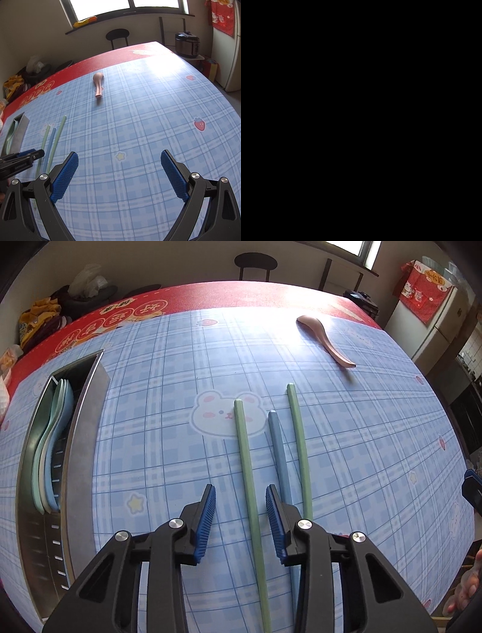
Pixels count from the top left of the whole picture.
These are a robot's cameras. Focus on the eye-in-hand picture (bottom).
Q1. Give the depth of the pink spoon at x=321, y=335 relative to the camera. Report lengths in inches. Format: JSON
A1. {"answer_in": 8.8}

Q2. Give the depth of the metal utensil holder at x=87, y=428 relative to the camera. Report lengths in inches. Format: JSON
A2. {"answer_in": 4.8}

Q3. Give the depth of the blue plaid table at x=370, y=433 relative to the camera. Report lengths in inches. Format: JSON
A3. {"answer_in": 6.4}

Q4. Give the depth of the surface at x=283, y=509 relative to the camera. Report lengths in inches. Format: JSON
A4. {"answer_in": 3.6}

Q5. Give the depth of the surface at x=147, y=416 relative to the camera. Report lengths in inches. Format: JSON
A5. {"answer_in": 6.0}

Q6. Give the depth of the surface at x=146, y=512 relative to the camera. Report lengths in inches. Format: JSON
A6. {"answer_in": 4.6}

